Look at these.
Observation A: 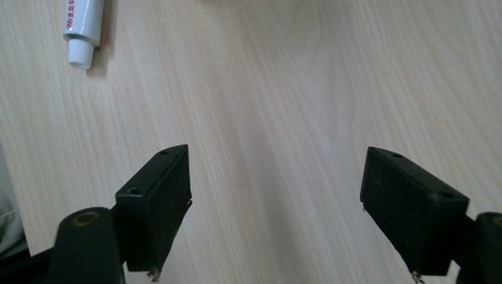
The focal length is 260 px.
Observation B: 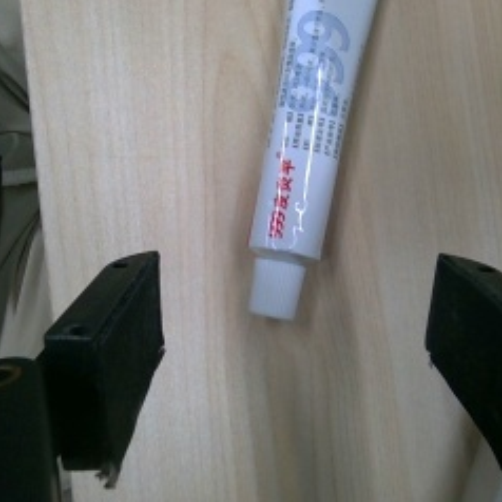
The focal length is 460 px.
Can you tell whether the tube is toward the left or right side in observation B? Right.
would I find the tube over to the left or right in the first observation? Left.
